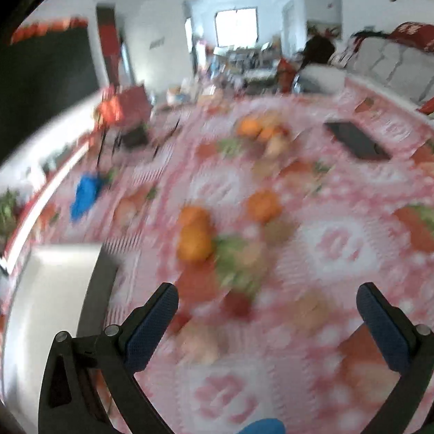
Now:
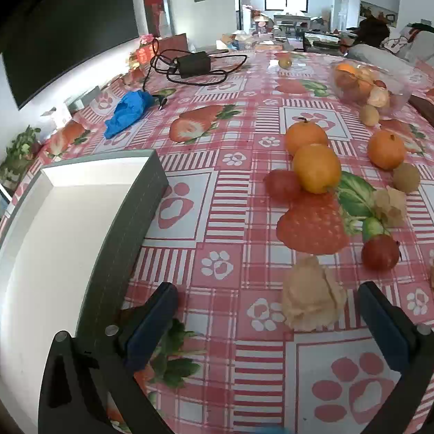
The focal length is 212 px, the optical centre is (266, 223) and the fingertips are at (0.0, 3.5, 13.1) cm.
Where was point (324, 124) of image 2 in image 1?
[222, 190]
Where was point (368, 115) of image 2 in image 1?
[261, 170]
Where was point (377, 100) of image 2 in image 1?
[271, 153]
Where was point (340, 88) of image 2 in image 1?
[250, 141]
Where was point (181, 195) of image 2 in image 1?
[120, 273]
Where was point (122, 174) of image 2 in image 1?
[85, 261]
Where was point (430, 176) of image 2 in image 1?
[318, 215]
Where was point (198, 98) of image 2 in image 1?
[134, 180]
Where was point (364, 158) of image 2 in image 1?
[249, 217]
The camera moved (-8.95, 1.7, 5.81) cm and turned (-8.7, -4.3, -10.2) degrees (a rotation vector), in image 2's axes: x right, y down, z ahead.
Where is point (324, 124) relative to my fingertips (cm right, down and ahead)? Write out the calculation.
Match in image 1: (222, 190)
Lens distortion: too large to triangulate
Estimated depth ≈ 21.0 cm
Right of the camera ≈ 6.4 cm
Down from the camera ≈ -11.0 cm
Offset = (right, down, depth) − fingertips = (6.4, -11.0, 21.0) − (0.0, 3.5, 13.1) = (6.4, -14.5, 7.9) cm
Between the fingers? no
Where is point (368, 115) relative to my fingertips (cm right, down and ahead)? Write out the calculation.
Match in image 1: (261, 170)
Lens distortion: too large to triangulate
Estimated depth ≈ 20.0 cm
Right of the camera ≈ 11.8 cm
Down from the camera ≈ -12.4 cm
Offset = (right, down, depth) − fingertips = (11.8, -12.4, 20.0) − (0.0, 3.5, 13.1) = (11.8, -15.9, 6.9) cm
Between the fingers? no
